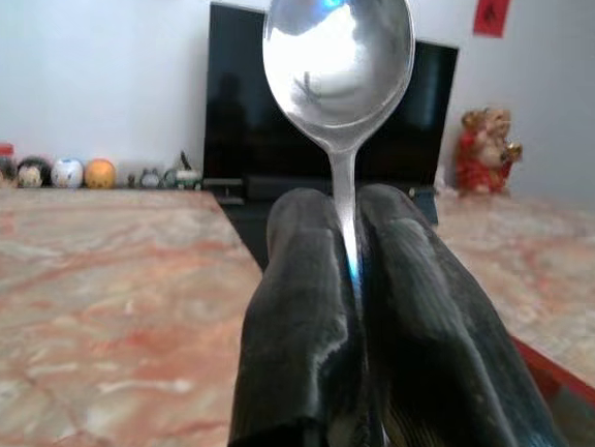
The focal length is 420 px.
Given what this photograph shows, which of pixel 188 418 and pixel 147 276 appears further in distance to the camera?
pixel 147 276

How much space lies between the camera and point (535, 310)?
0.53 m

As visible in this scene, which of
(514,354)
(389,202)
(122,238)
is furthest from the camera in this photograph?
(122,238)

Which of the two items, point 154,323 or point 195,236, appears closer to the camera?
point 154,323

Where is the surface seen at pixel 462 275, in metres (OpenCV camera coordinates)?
(0.027, 0.008, 0.067)

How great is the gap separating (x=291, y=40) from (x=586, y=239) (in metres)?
0.97

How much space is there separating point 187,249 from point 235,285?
13.2 centimetres

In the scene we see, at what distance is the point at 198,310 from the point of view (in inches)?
17.74

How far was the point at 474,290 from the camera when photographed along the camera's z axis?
0.218ft

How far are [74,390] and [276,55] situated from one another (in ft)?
1.05

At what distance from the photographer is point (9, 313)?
411 mm

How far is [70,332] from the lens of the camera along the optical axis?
389mm

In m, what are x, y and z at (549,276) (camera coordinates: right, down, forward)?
(0.387, 0.082, 0.644)

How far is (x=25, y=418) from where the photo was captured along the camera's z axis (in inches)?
11.39

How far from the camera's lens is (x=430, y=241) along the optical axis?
72 millimetres

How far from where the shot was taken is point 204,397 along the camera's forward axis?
0.33 m

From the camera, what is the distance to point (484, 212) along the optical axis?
1.00 m

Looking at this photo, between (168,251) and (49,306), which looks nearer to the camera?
(49,306)

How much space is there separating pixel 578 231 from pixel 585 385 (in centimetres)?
64.4

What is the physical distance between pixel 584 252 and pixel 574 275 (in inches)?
6.53

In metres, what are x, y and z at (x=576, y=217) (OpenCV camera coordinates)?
(0.703, -0.015, 1.051)

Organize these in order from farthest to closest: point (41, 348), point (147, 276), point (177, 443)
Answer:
point (147, 276), point (41, 348), point (177, 443)

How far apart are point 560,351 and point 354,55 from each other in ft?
1.52
